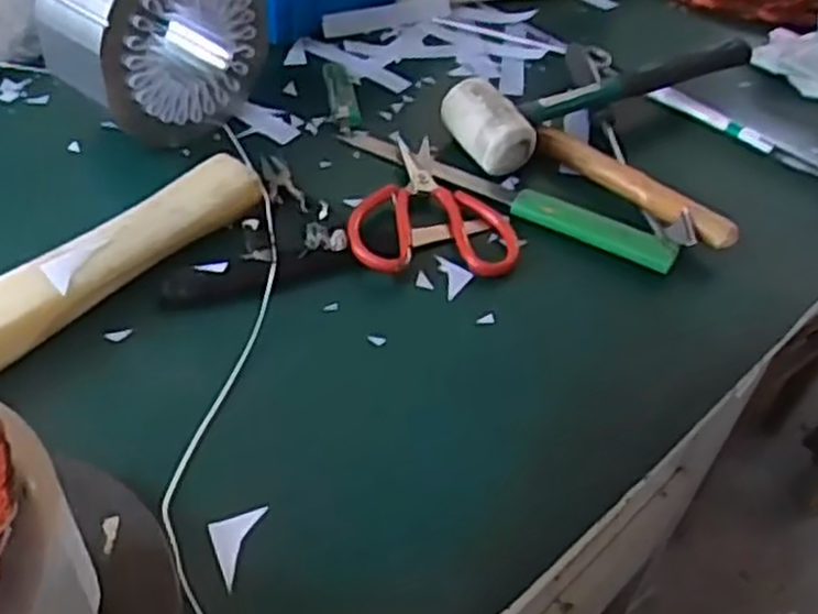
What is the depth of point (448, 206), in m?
0.585
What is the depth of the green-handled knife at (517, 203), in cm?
60.6
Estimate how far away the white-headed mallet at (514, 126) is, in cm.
67.2
